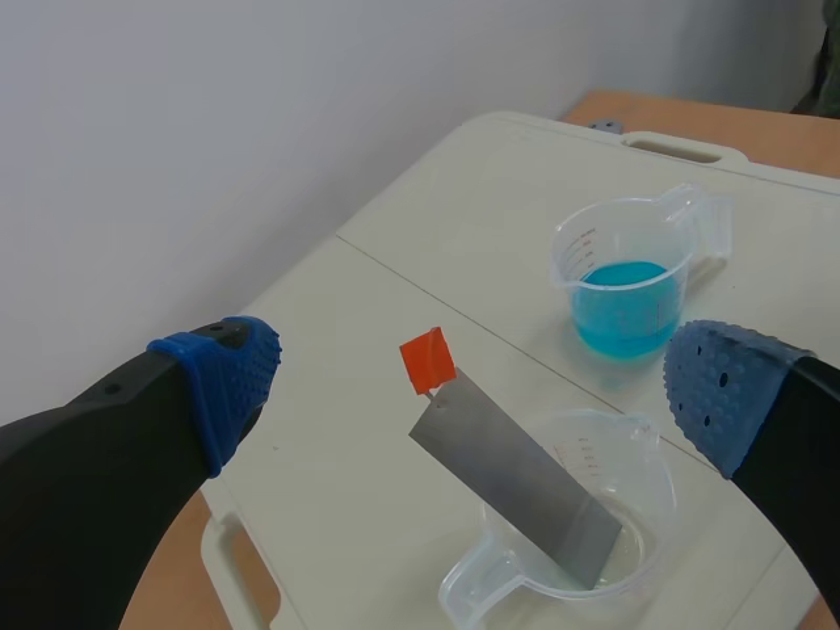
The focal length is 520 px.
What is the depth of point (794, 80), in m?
1.642
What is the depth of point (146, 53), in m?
0.559
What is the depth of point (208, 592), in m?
0.499
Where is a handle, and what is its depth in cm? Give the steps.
Pixel: (486, 574)
Edges: (455, 566), (497, 601)
Size in the image = sqrt((497 - 455)^2 + (601 - 566)^2) = 55 px
Physical size: about 2.6 cm
Depth = focal length * physical size / size in the image = 520 * 2.6 / 55 = 24.6 cm
